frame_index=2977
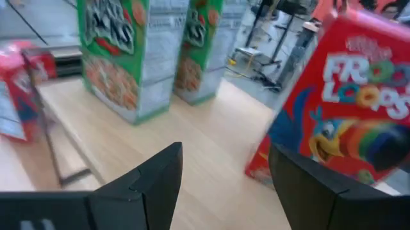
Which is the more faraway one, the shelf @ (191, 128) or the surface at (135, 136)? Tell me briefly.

The shelf @ (191, 128).

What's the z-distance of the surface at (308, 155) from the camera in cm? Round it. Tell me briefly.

14 centimetres, roughly.

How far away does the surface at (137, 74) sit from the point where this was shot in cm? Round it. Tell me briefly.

Estimated at 15 centimetres.

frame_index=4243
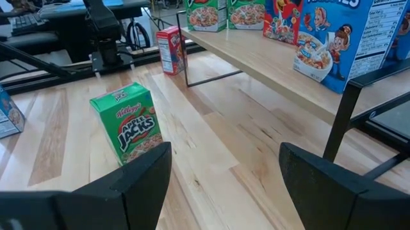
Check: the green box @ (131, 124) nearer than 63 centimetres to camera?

yes

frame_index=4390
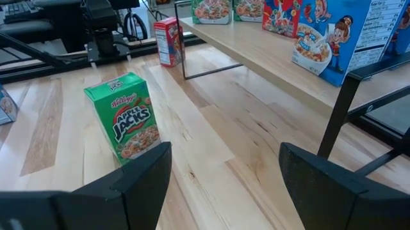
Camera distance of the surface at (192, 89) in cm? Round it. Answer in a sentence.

It's roughly 50 centimetres from the lens.

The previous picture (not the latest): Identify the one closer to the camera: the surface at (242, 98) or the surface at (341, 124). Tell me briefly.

The surface at (341, 124), it seems.

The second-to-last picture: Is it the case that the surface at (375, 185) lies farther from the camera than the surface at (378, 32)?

no

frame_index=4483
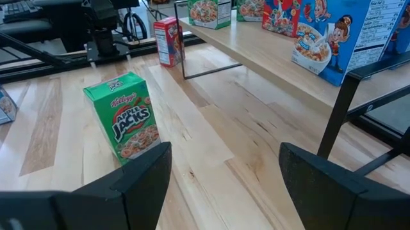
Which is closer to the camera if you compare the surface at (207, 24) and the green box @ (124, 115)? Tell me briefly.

The green box @ (124, 115), it seems.

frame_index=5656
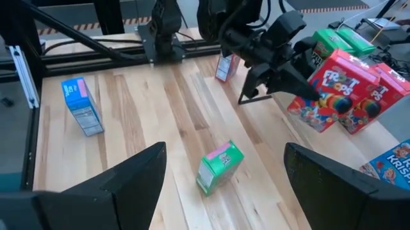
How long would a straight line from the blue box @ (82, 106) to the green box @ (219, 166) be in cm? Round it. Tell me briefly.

About 31 centimetres, straight-line.

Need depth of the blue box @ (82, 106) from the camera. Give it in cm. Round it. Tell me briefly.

About 42 centimetres.

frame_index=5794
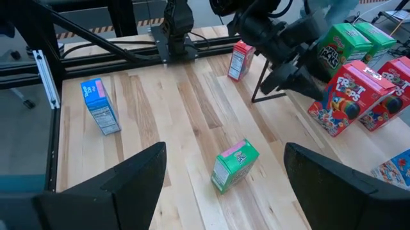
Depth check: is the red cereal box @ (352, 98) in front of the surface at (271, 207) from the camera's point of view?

yes

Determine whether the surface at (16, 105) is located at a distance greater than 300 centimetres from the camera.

no

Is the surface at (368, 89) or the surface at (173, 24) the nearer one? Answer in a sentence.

The nearer one is the surface at (368, 89).

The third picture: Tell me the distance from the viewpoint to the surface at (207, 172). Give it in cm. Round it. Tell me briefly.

Depth: 31 centimetres.

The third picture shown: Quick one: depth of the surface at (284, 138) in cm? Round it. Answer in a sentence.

I'd estimate 35 centimetres.

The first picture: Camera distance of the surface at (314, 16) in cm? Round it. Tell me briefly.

289 centimetres.

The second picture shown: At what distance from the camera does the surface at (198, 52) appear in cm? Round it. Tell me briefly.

About 76 centimetres from the camera.

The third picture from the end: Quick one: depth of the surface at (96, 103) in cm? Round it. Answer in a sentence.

It's roughly 25 centimetres from the lens.

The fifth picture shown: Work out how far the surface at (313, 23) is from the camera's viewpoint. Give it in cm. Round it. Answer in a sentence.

I'd say 283 centimetres.

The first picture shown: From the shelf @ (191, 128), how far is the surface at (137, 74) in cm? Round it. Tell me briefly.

Approximately 7 centimetres.

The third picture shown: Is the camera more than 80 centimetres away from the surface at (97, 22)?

no

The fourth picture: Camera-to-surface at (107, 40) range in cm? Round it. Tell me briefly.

Maybe 63 centimetres.

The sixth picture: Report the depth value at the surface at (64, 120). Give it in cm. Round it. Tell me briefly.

54 centimetres, roughly.

